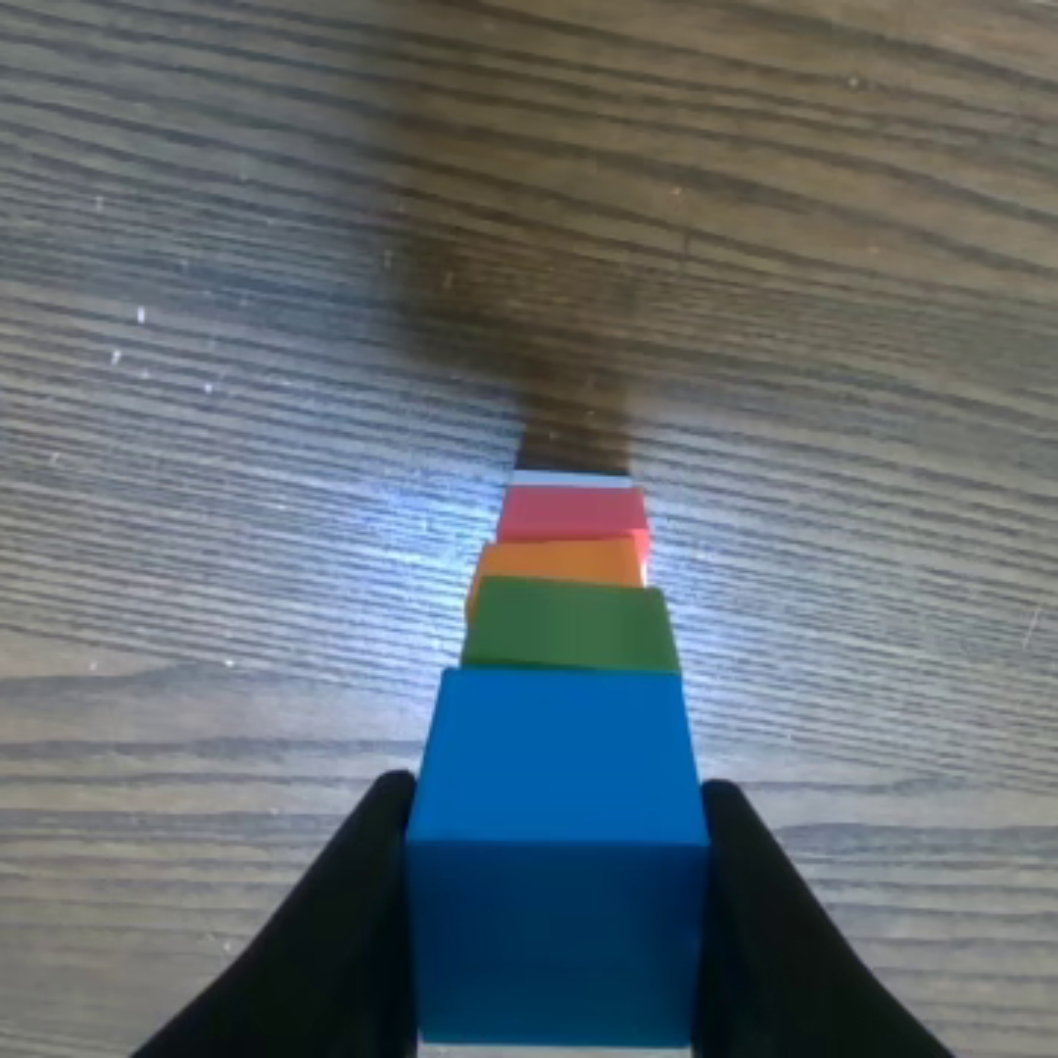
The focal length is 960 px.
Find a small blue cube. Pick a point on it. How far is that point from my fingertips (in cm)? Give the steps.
Where the fingertips would meet: pixel (555, 824), depth ~ 9.8 cm
Small blue cube: pixel (559, 818), depth ~ 8.3 cm
Forward = object depth - fingertip depth = 8.3 - 9.8 = -1.5 cm
Right of the fingertips ~ 0.0 cm
Down from the fingertips ~ -0.5 cm
Distance = sqrt(forward**2 + right**2 + down**2) = sqrt((-1.5)**2 + 0.0**2 + (-0.5)**2) = 1.6 cm
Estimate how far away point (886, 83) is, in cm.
18.5
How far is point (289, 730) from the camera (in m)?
0.234
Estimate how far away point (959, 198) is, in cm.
19.1
